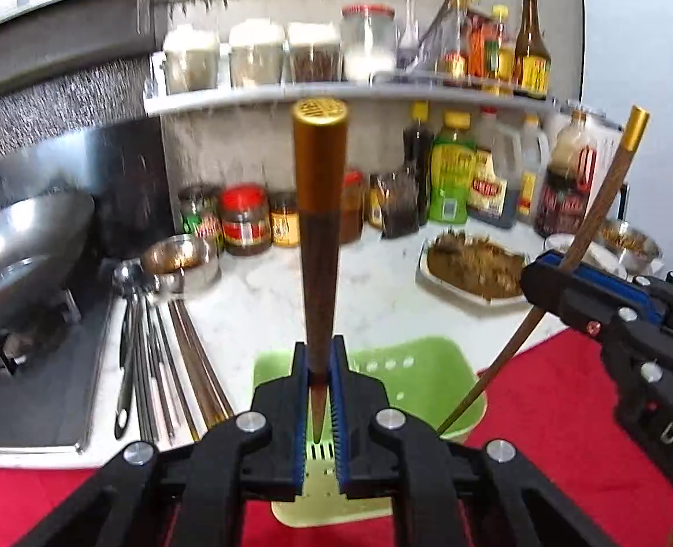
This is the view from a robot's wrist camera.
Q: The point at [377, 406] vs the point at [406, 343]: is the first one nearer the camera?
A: yes
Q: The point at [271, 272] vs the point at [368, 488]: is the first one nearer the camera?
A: no
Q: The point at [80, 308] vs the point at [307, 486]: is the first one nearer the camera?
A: no
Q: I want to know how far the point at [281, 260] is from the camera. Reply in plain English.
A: The point at [281, 260] appears at a camera distance of 0.608 m.
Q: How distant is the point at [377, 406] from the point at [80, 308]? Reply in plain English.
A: The point at [80, 308] and the point at [377, 406] sit about 0.540 m from each other.
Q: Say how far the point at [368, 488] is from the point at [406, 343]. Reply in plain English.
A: The segment joining the point at [368, 488] and the point at [406, 343] has a length of 0.191 m.
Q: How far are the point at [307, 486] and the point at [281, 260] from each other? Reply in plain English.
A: The direct distance between the point at [307, 486] and the point at [281, 260] works out to 0.451 m.
